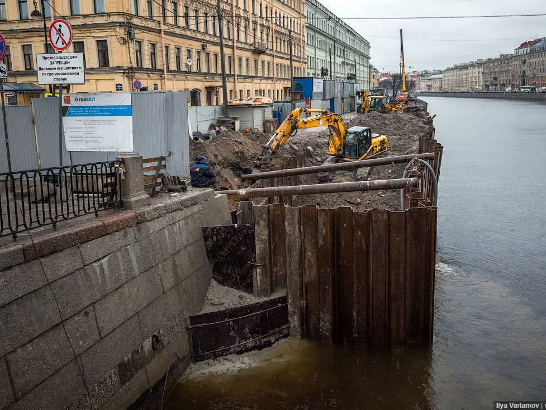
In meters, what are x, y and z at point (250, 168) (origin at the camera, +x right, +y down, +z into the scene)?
(-1.02, -1.64, 20.56)

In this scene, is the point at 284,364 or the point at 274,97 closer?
the point at 284,364

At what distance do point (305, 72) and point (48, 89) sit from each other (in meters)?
48.9

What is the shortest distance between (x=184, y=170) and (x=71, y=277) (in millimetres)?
4294

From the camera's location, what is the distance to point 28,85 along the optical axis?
26715 millimetres

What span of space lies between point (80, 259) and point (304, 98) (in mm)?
49428

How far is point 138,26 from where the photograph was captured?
3196 cm

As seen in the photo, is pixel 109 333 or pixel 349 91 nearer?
pixel 109 333

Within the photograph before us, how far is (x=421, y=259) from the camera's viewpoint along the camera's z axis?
719 centimetres

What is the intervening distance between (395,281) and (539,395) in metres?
2.77

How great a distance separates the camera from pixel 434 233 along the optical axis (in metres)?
7.12

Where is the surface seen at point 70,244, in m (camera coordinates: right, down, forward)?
(-2.48, 0.49, 5.65)

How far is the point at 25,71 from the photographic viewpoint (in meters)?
33.7

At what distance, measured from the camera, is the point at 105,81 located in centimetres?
3176

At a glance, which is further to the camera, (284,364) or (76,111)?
(76,111)

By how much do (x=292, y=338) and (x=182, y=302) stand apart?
6.55ft

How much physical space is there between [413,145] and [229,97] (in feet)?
70.7

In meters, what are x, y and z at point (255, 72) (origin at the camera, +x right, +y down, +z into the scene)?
(-2.01, -15.38, 53.57)

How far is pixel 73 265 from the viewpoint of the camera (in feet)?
18.4

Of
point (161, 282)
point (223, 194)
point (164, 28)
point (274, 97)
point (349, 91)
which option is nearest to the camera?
point (161, 282)

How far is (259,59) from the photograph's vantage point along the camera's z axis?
178 ft

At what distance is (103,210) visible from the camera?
7009 millimetres

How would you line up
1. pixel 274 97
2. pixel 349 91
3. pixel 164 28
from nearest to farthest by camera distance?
pixel 164 28 < pixel 274 97 < pixel 349 91
